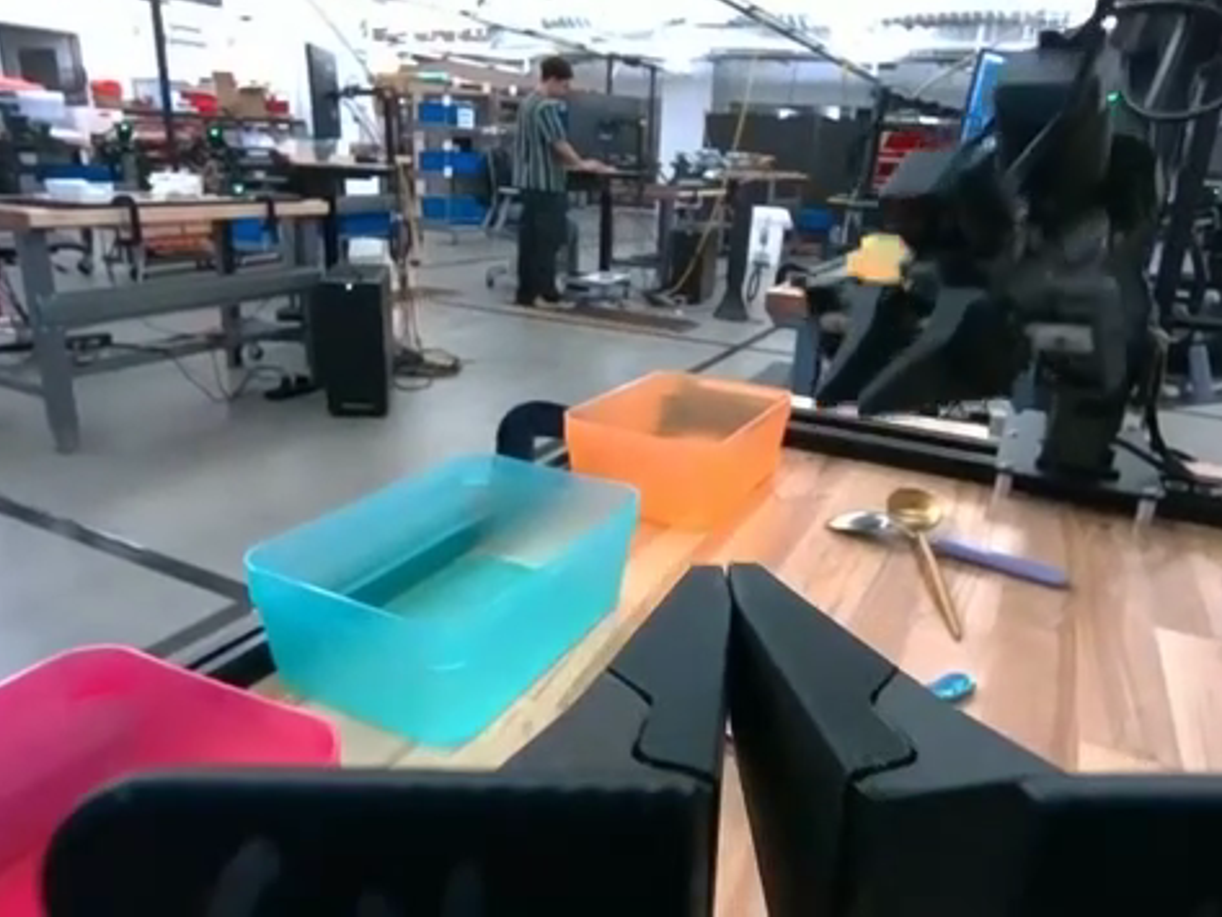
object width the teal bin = 19.2cm
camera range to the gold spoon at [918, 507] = 62.4cm
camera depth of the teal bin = 48.9cm
